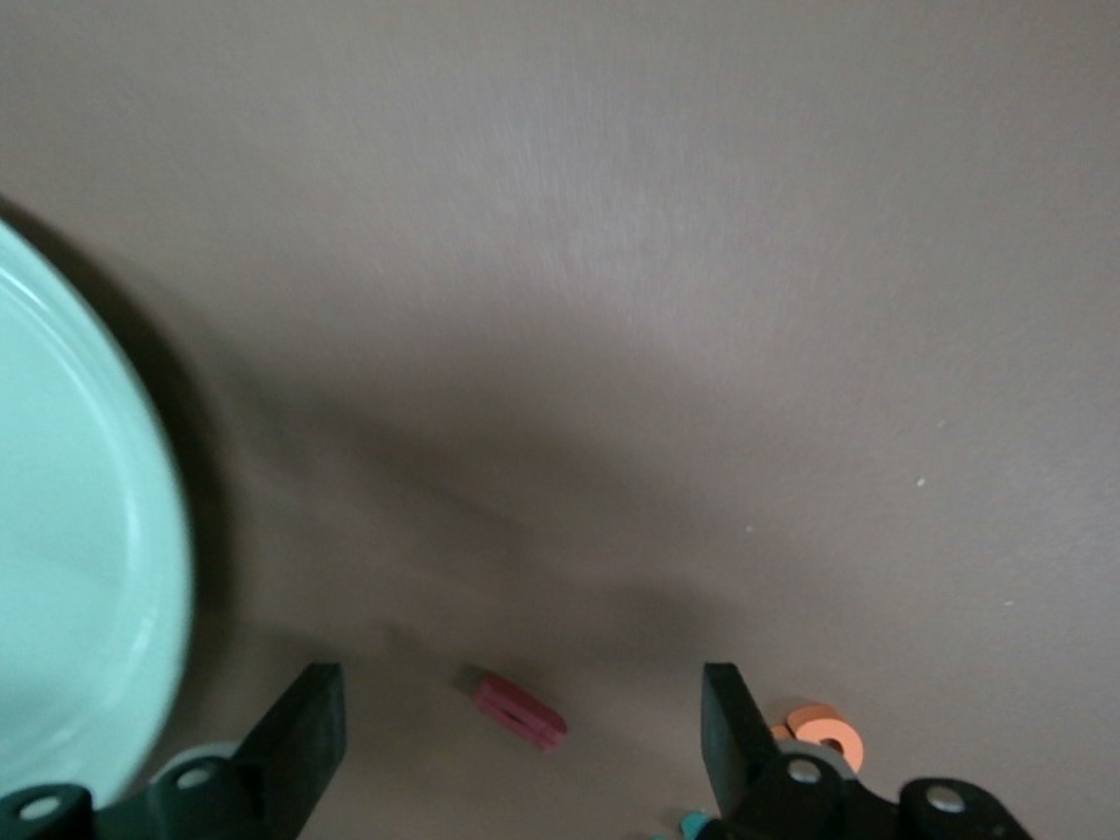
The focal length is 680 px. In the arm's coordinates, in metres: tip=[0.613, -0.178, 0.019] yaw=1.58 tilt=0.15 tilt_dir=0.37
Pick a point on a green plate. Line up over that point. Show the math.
Green plate: at (95, 546)
Where the gripper would land: (523, 624)
Offset right in the picture ≈ -0.110 m
Offset up in the picture ≈ 0.030 m
Picture right, in the arm's axes = (cos(yaw), sin(yaw)) = (cos(1.58), sin(1.58)) = (-0.009, 1.000)
Picture up, in the arm's axes = (-sin(yaw), cos(yaw)) = (-1.000, -0.009)
Move = offset right * picture right + offset up * picture up = -0.110 * (-0.009, 1.000) + 0.030 * (-1.000, -0.009) = (-0.029, -0.110) m
New position = tip + move = (0.613, -0.178) + (-0.029, -0.110) = (0.584, -0.288) m
Length of the move = sqrt((-0.029)^2 + (-0.110)^2) = 0.114 m
Lined up to begin with (within 0.02 m)? 0.114 >= 0.02, so no
